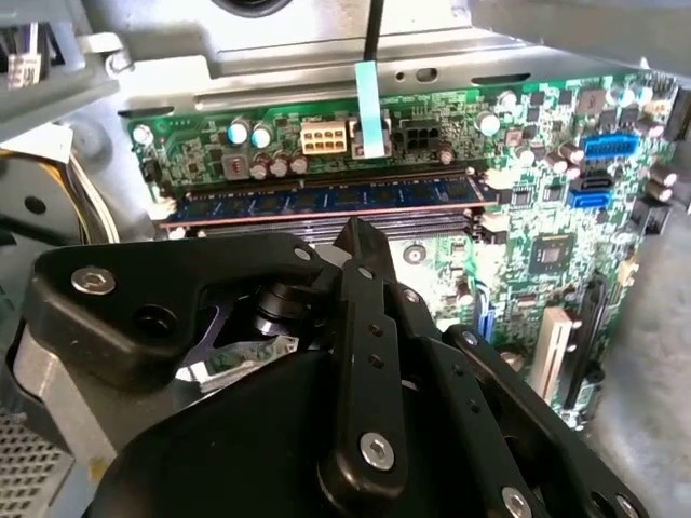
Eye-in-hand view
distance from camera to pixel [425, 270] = 227 millimetres
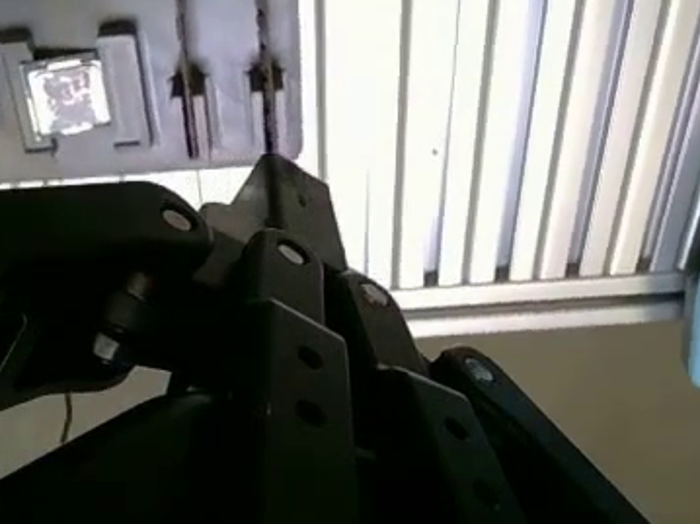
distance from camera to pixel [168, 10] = 327 millimetres
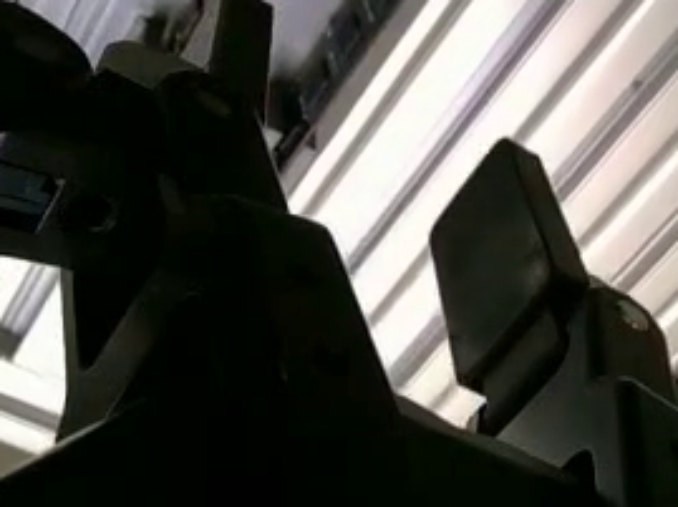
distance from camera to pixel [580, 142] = 286 millimetres
